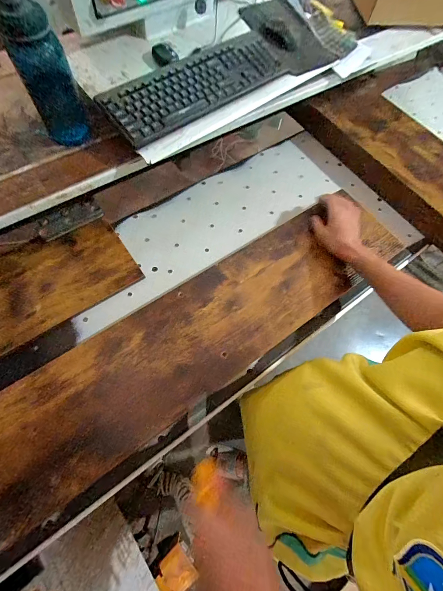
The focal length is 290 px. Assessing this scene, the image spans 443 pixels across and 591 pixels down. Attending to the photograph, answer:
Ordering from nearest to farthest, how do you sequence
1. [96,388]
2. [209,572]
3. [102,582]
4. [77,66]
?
[96,388]
[77,66]
[102,582]
[209,572]

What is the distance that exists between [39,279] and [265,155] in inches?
25.11

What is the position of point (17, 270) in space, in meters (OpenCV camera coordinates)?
(-0.415, -0.050, 0.580)

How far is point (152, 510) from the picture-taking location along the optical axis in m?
1.165

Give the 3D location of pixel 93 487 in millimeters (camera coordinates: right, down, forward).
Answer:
(-209, 313, 466)

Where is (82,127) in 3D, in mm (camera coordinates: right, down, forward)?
(-273, -330, 562)

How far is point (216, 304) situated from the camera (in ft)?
1.911

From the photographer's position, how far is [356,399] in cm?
34.9

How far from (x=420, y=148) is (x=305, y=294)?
515 millimetres

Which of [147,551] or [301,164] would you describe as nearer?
[301,164]

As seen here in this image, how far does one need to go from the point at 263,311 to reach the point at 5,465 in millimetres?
508

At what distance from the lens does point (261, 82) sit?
0.637 meters

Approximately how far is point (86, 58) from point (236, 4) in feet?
1.262

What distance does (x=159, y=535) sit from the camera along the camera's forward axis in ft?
3.700

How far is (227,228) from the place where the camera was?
0.697 metres

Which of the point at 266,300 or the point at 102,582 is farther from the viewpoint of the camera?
the point at 102,582

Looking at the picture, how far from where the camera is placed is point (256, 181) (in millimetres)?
752

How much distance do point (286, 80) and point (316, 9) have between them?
0.322 m

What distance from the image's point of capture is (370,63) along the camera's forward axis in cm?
81.3

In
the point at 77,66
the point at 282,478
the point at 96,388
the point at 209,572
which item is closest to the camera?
the point at 282,478

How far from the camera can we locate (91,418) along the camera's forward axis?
48.8cm

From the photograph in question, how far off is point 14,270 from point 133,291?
0.238 meters

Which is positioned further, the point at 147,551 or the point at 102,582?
the point at 147,551
